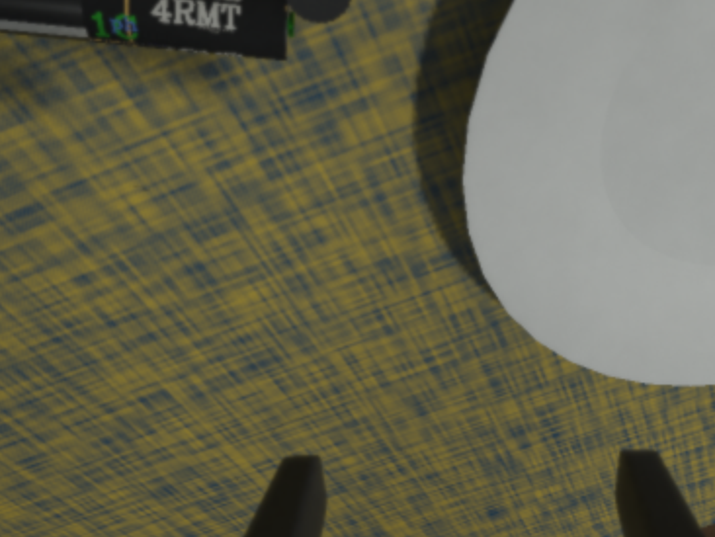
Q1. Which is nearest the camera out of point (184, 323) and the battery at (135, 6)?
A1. battery at (135, 6)

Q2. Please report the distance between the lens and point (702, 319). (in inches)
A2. 9

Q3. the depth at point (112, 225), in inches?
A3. 9

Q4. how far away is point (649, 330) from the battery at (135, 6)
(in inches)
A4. 8

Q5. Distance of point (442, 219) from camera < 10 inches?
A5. yes

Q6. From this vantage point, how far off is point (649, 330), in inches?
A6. 9

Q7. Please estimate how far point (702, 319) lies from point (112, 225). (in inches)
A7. 8

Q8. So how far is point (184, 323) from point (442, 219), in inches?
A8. 4

